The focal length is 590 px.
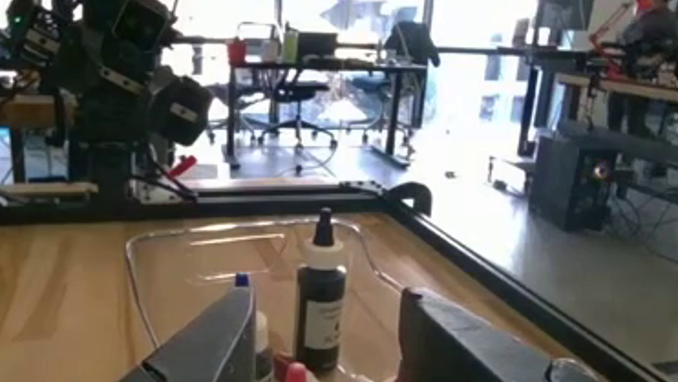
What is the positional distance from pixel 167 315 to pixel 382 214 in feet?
1.29

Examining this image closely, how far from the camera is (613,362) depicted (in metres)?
0.48

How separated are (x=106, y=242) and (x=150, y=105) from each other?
17.3 centimetres

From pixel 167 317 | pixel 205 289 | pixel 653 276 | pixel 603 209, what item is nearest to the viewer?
pixel 167 317

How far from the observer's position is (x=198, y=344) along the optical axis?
0.260ft

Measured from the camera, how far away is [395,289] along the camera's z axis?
595mm

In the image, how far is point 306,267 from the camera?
414 millimetres

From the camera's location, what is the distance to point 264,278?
586 mm

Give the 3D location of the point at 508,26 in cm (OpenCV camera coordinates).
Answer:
(128.4, -125.4, 476.4)

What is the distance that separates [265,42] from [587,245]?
233.2 cm

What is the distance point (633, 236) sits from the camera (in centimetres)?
346.6

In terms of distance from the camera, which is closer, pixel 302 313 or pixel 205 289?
pixel 302 313

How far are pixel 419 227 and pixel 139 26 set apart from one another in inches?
15.87

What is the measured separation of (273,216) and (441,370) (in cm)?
70.1

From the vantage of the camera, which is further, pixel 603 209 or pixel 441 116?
pixel 441 116

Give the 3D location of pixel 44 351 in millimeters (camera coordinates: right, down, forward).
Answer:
(-221, 120, 424)

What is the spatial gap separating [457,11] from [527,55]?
69.1cm

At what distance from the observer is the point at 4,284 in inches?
20.55

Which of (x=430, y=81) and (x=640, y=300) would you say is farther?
(x=430, y=81)

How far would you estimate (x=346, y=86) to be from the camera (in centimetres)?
442.7

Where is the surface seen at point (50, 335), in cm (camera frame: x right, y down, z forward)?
(-22.8, 11.4, 44.6)

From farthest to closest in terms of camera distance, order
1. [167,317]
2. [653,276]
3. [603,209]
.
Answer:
[603,209] → [653,276] → [167,317]

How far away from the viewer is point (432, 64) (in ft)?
14.45
